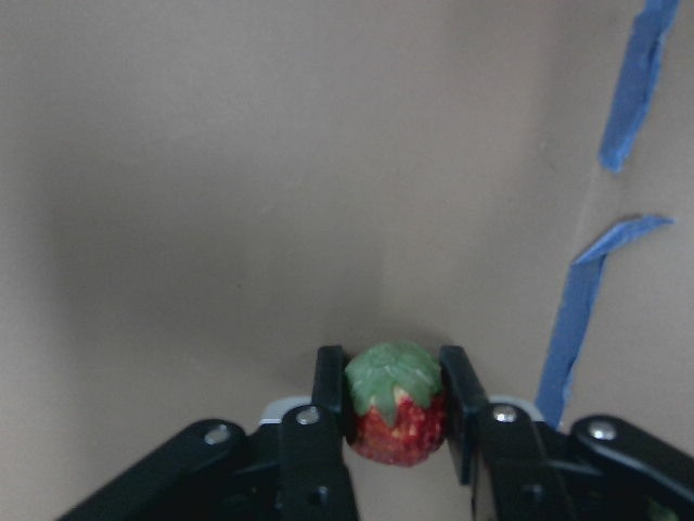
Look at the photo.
Kindly provide the distance between the spot at pixel (388, 106) and the spot at pixel (368, 255). In centimeters, please. Number only. 4.0
Please tell me the depth of the spot at pixel (388, 106) as seen from the camera. In centimeters, please. Number only. 12.9
How much distance separates the camera from the spot at pixel (368, 255) in centimeters? Number only. 14.2
How far from the camera would you say the spot at pixel (572, 274) is in centimeters? Number only. 14.4
